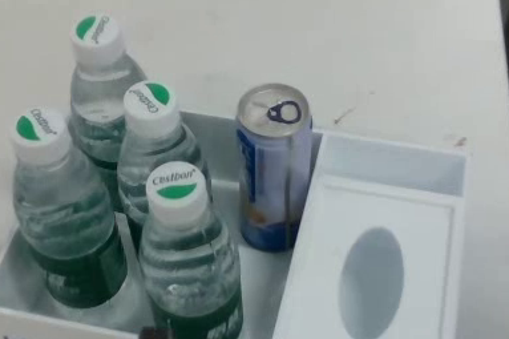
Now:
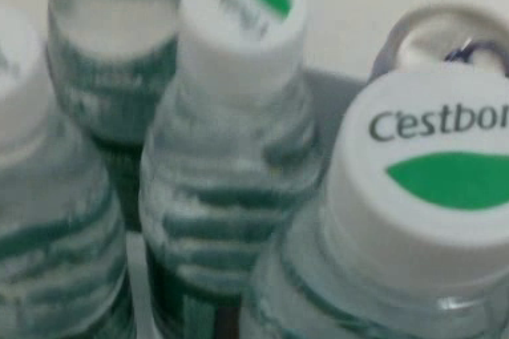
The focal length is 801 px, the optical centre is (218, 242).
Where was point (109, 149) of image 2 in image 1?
[101, 165]
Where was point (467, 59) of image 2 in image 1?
[279, 109]
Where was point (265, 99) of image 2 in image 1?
[163, 138]
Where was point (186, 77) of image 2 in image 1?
[130, 131]
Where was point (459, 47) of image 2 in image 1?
[275, 105]
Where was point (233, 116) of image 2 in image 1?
[150, 146]
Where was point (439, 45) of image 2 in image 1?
[267, 104]
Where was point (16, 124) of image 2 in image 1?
[56, 154]
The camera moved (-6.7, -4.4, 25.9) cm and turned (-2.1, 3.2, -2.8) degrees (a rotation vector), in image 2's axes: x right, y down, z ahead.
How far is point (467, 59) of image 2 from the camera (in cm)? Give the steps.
Match in image 1: (279, 109)
Lens distortion: small
Corrected for the turn = (279, 109) rotated by (2.1, -3.2, 2.8) degrees = (242, 81)
Parallax in x = 242 - 467 = -225 px
Pixels from centre = 242 - 218 = 24 px
Depth = (focal length * move right - pixels from centre * move ahead) / parallax = (801 * (-6.7) - 24 * 25.9) / (-225) = (-5366.7 - 621.6) / (-225) = -5988.3 / (-225) = 26.6 cm
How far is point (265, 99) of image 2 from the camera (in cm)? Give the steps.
Match in image 1: (163, 138)
Lens distortion: small
Corrected for the turn = (163, 138) rotated by (2.1, -3.2, 2.8) degrees = (123, 104)
Parallax in x = 123 - 265 = -142 px
Pixels from centre = 123 - 218 = -95 px
Depth = (focal length * move right - pixels from centre * move ahead) / parallax = (801 * (-6.7) - (-95) * 25.9) / (-142) = (-5366.7 - (-2460.5)) / (-142) = -2906.2 / (-142) = 20.5 cm
